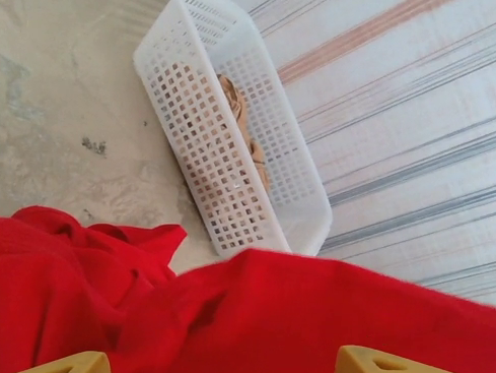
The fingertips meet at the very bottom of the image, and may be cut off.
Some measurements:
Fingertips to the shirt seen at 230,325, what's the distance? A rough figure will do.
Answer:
Right now, the shirt seen at 230,325 is 7 cm from the gripper tips.
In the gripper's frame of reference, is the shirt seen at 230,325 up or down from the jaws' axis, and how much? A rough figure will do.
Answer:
The up/down move of the end effector in its own frame that lines it up with the shirt seen at 230,325 is 4 cm down.
